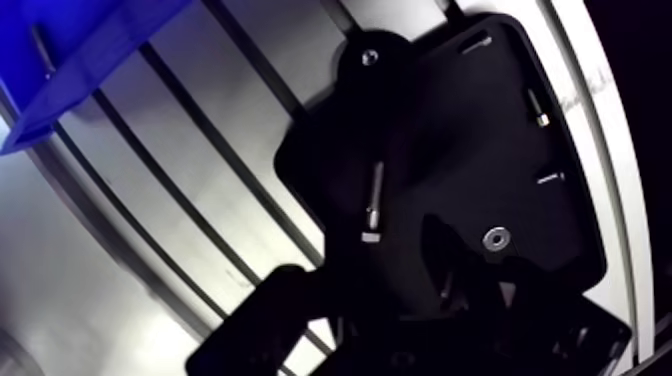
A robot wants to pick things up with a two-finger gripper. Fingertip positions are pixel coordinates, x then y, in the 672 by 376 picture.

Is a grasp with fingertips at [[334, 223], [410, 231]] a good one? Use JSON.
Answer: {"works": true}

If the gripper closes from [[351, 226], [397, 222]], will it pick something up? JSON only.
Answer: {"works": true}

